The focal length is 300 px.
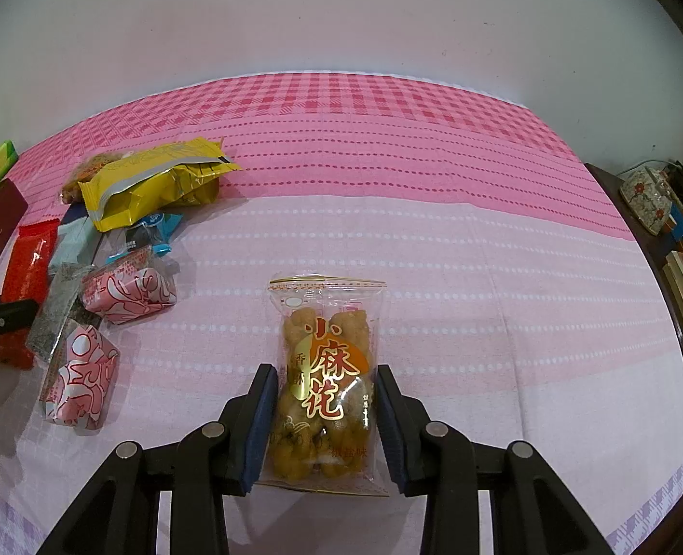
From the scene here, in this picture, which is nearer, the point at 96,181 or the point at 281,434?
the point at 281,434

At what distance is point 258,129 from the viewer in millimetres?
242

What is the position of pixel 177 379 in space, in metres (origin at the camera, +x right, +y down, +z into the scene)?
(-0.075, 0.046, 0.117)

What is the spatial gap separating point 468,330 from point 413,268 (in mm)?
45

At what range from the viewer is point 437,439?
0.228 ft

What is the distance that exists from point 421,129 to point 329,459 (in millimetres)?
277

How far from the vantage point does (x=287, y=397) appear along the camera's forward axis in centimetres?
9.6

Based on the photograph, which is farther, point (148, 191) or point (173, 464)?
point (148, 191)

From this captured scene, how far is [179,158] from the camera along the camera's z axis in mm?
149

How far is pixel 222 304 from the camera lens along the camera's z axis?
14.0cm

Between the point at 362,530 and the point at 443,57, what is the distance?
0.515 metres

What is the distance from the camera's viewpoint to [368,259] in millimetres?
161

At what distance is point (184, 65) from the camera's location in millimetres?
318

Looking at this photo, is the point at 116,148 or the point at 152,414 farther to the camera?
the point at 116,148

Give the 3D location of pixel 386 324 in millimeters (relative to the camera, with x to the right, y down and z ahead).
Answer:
(21, 22, 139)

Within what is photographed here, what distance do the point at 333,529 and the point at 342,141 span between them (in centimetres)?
25.7

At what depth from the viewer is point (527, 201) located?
0.681 feet
